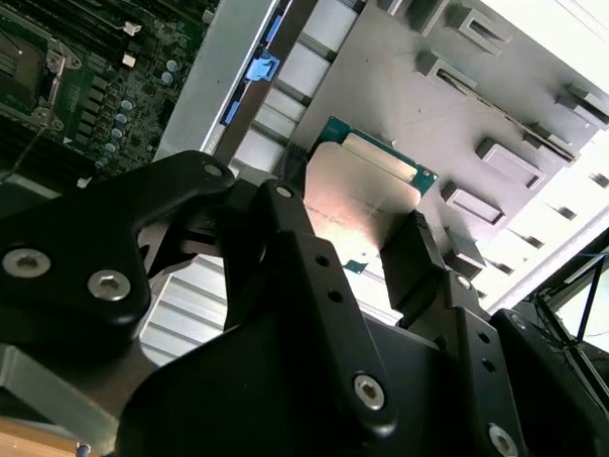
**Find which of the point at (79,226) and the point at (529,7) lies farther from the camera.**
point at (529,7)

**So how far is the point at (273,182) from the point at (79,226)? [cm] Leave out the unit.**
5.5

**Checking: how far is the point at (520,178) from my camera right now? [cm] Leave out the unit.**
33.7

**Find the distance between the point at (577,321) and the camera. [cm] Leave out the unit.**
135.3

